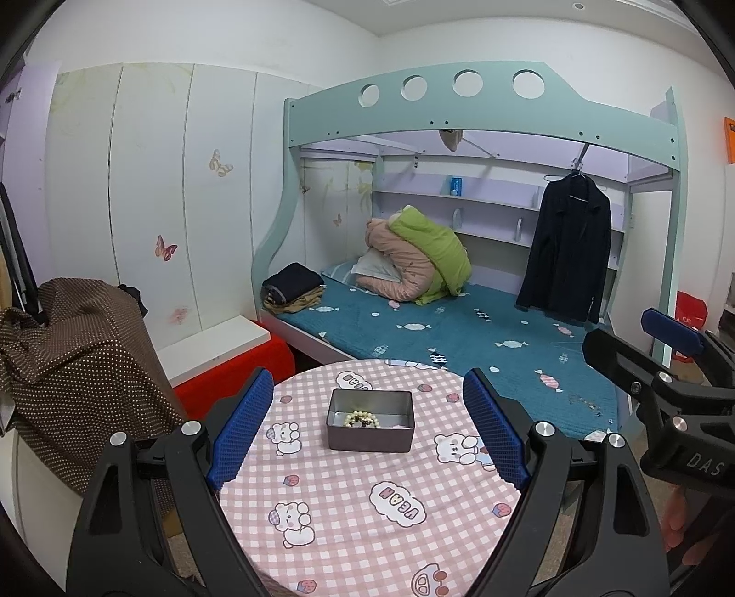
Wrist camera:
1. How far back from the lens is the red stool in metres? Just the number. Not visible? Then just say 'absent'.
1.21
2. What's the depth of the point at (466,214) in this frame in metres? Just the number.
1.83
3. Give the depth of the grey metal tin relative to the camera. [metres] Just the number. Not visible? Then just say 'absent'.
0.42
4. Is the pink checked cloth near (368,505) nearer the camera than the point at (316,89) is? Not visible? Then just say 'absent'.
Yes
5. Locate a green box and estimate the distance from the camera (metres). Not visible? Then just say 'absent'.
absent
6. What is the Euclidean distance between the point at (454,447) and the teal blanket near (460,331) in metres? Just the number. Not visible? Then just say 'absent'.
0.98
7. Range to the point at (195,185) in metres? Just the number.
1.14
